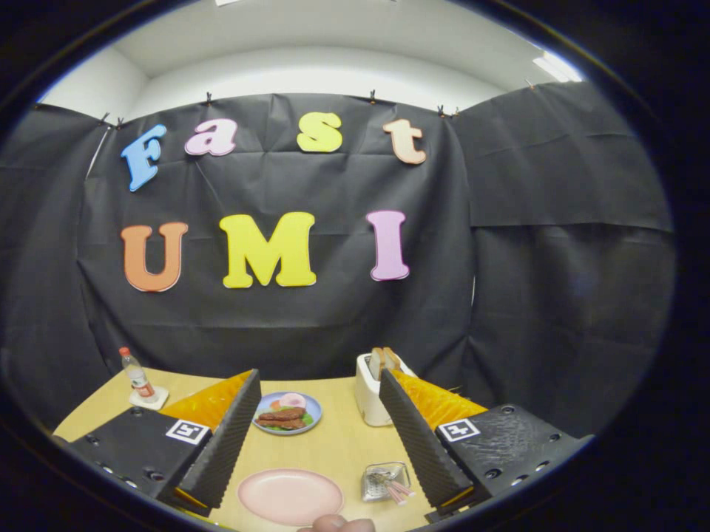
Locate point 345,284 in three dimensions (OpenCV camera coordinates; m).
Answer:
(-0.035, 0.078, 0.856)

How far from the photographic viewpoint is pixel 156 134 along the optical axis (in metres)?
0.581

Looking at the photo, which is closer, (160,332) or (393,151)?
(160,332)

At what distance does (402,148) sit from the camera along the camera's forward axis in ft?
2.949

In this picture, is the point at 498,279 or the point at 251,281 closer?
the point at 251,281

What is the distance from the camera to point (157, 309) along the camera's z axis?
646 mm

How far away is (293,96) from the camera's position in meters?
0.745

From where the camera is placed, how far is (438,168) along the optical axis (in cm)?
94.2

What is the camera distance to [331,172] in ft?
2.703

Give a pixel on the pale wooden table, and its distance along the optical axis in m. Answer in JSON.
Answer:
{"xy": [334, 443], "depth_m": 0.408}

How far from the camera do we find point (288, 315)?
802mm

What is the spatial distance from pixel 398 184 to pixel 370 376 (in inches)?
31.44

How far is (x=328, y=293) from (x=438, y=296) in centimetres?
46.9

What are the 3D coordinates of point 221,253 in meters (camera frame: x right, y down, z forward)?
(-0.455, -0.051, 0.727)

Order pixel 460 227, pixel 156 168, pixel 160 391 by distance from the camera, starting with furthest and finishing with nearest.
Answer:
pixel 460 227, pixel 156 168, pixel 160 391

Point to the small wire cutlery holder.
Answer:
(384, 480)

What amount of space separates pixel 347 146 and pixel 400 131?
11.23 inches

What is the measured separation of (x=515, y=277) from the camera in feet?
2.583

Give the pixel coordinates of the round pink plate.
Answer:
(290, 496)

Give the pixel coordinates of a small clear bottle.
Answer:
[137, 377]

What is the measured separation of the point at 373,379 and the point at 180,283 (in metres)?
0.729
